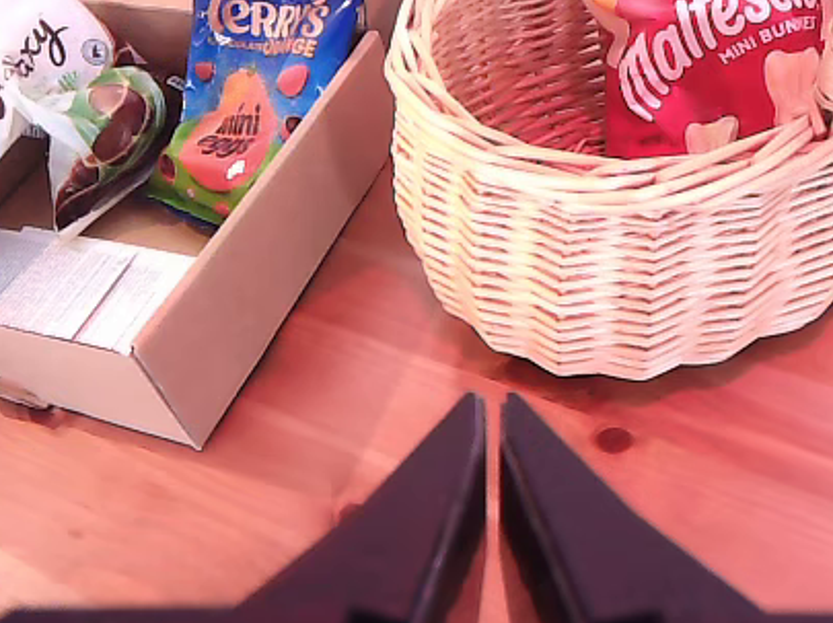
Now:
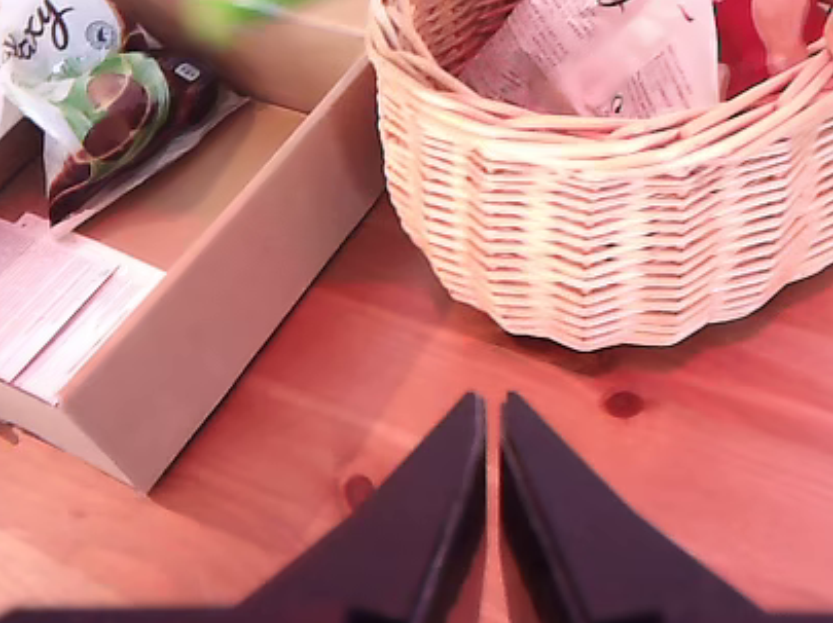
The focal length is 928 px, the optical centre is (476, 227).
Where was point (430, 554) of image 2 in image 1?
on the gripper
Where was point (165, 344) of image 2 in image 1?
[170, 367]
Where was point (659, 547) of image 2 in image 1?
on the gripper
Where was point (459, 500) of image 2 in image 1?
on the gripper
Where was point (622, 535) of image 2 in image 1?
on the gripper
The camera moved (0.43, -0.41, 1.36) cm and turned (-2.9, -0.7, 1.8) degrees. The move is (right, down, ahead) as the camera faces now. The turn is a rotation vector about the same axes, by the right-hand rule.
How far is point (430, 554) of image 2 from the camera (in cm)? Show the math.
Same point in image 1: it moves with the camera, so can't triangulate
Depth by eye ≈ 8.6 cm
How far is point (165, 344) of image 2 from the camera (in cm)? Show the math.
Same point in image 1: (170, 367)
Lens distortion: small
Without the rotation = (170, 367) rotated by (2.9, 0.7, -1.8) degrees = (188, 328)
Disparity in x = 188 − 165 = 23 px
Pixels from centre = 188 − 476 = -288 px
Depth = (focal length × move right − pixels from centre × move ahead) / disparity = (928 × 0.43 − (-288) × 1.36) / 23 = (399.04 − (-391.68)) / 23 = 790.72 / 23 = 34.4 cm
